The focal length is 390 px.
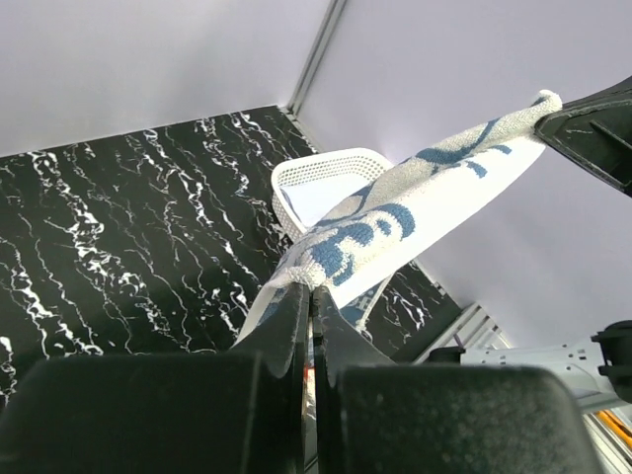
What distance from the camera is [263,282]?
2.460 ft

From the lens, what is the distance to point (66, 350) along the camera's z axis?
55.9cm

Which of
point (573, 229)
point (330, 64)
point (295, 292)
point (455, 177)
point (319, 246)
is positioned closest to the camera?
point (295, 292)

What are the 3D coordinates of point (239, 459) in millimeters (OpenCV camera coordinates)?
(-7, 19, 34)

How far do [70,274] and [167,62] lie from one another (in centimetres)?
44.0

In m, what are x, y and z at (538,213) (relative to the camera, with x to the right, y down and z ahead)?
(0.450, -0.055, 0.778)

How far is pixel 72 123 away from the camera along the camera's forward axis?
28.57 inches

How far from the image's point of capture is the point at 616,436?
784mm

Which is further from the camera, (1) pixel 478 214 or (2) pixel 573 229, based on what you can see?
(1) pixel 478 214

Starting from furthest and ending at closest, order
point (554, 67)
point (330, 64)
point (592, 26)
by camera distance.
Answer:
point (330, 64) → point (554, 67) → point (592, 26)

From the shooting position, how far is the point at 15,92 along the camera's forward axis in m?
0.618

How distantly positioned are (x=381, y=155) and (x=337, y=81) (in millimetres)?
229

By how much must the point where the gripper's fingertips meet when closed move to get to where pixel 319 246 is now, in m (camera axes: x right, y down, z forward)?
(0.003, -0.017, 0.002)

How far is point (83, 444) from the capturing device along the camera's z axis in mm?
30

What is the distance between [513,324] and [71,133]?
1040mm

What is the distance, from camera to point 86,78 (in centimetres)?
67.2

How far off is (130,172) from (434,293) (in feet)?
2.356

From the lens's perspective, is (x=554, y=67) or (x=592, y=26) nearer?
(x=592, y=26)

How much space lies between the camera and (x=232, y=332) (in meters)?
0.671

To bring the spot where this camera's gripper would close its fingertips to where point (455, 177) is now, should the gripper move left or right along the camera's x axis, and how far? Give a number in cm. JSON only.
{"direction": "right", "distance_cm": 7.7}

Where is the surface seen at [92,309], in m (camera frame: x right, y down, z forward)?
(-0.356, 0.109, 0.603)

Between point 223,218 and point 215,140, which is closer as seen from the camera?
point 223,218

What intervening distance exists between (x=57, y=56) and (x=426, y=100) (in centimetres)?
70.5

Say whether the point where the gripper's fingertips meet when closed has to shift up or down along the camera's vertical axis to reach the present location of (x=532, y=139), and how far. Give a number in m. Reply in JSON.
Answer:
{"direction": "up", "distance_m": 0.087}

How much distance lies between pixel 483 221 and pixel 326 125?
50.2 centimetres

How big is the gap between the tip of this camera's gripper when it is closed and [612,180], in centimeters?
24.6

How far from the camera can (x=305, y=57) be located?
1005mm
